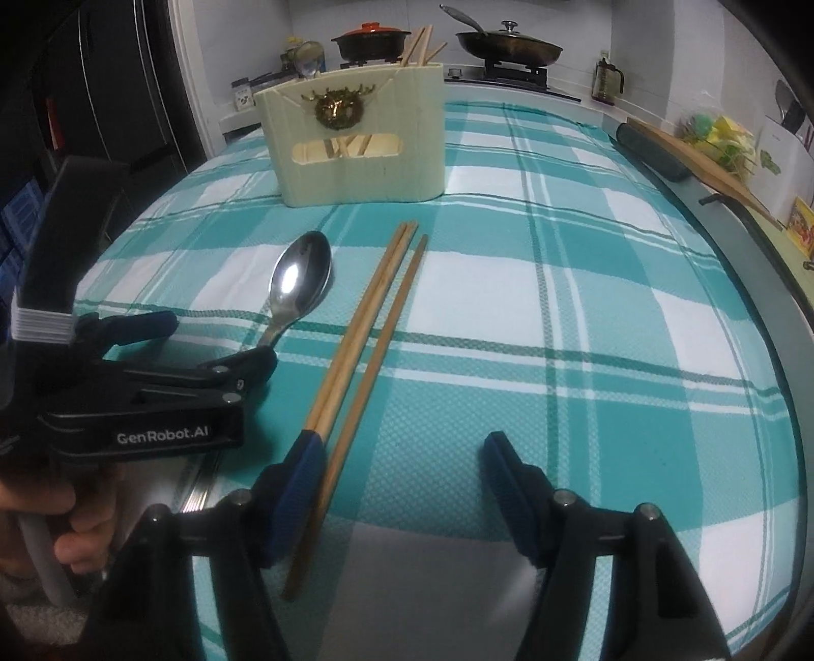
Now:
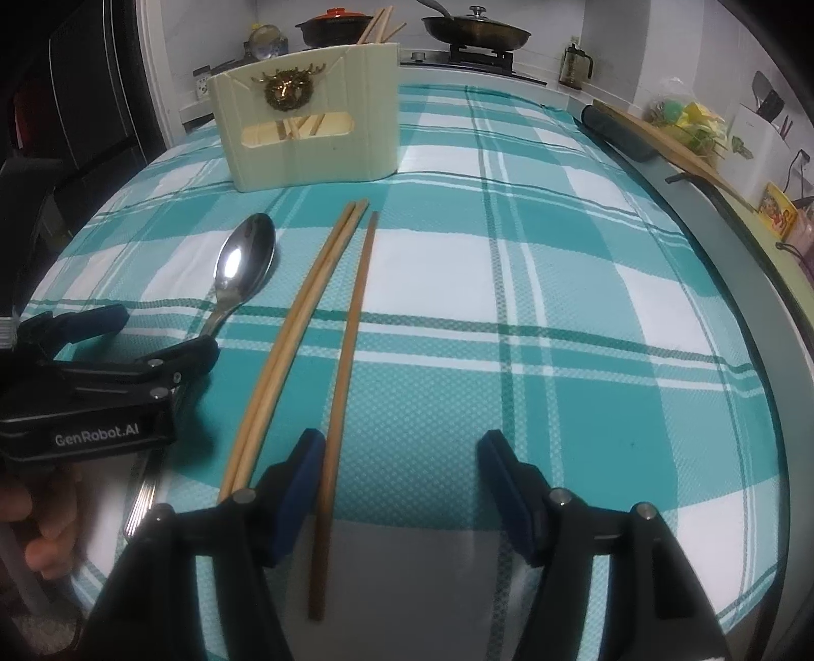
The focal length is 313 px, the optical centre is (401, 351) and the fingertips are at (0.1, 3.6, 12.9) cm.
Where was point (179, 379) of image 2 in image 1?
[242, 386]
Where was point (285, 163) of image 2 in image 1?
[334, 181]
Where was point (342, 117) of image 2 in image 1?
[390, 138]
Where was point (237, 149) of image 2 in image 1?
[287, 165]
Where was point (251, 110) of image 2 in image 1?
[302, 127]
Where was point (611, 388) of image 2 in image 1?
[647, 411]
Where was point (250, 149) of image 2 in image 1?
[300, 166]
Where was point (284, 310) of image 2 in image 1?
[341, 327]
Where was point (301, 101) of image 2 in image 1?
[352, 121]
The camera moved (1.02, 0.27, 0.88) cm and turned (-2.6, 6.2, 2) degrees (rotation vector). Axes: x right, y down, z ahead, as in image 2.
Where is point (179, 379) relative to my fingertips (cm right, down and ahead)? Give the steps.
In image 1: (242, 386)
Lens distortion: too large to triangulate
Depth by eye ≈ 11.1 cm
Right of the camera ≈ -9.6 cm
Down from the camera ≈ 1.2 cm
From the fingertips = (right, down, depth) − fingertips = (-9.6, 1.2, 11.1) − (0.1, 3.6, 12.9) = (-9.7, -2.4, -1.8) cm
Between the fingers? no
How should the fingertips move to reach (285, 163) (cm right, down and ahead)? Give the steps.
In image 1: (334, 181)
Lens distortion: too large to triangulate
Depth by eye ≈ 22.0 cm
Right of the camera ≈ -10.0 cm
Down from the camera ≈ -16.1 cm
From the fingertips = (right, down, depth) − fingertips = (-10.0, -16.1, 22.0) − (0.1, 3.6, 12.9) = (-10.1, -19.7, 9.1) cm
Between the fingers? no
